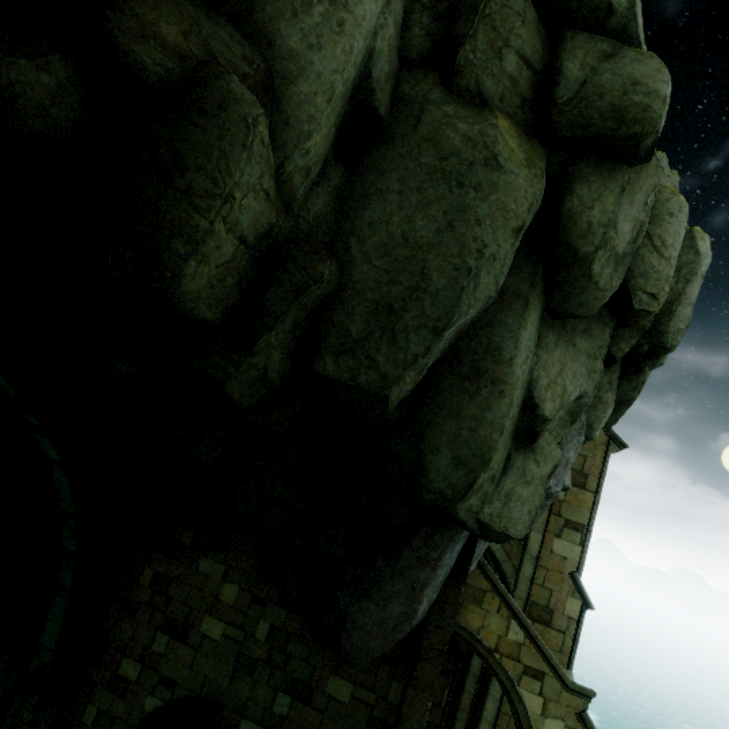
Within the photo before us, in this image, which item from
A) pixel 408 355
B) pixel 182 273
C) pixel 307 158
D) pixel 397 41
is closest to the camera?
pixel 182 273

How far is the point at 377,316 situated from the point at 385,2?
15.0ft

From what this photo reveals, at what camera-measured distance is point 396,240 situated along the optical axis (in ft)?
23.6

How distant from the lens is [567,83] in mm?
7946

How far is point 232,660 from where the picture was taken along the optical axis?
374 inches

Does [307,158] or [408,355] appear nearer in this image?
[307,158]

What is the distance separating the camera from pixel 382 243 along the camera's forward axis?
284 inches

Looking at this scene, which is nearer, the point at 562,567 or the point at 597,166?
the point at 597,166

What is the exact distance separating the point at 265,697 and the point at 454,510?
624 centimetres

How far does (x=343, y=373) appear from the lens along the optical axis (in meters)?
6.97

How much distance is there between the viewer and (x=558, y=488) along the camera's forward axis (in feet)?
34.3

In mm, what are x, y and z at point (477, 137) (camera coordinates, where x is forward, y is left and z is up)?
(7162, -1790, 3605)

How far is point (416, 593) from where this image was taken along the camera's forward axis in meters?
8.66

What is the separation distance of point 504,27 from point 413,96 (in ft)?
6.55

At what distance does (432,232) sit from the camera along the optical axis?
7.11 metres

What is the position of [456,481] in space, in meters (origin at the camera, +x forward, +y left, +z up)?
(8.07, -1.74, -2.21)

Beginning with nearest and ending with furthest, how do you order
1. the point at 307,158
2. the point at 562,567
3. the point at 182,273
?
the point at 182,273 → the point at 307,158 → the point at 562,567

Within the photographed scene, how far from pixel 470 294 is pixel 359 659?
760cm

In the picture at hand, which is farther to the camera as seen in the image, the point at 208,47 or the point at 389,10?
the point at 389,10

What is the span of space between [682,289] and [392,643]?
36.2 ft

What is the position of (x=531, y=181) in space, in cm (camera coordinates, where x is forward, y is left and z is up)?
(737, -273, 298)

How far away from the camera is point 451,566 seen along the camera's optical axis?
9.39 m

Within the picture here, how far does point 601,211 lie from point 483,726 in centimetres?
1747
